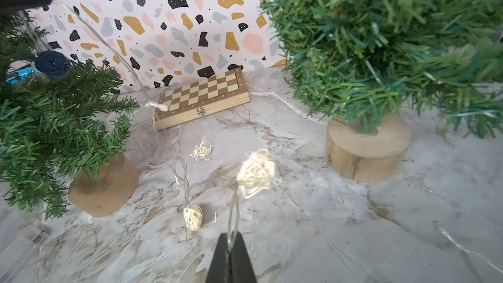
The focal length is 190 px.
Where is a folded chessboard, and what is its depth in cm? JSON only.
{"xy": [203, 96], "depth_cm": 47.9}
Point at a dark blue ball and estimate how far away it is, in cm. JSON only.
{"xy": [53, 63], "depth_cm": 23.8}
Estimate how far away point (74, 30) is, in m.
0.624
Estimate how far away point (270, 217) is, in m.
0.269
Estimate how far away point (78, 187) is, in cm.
33.2
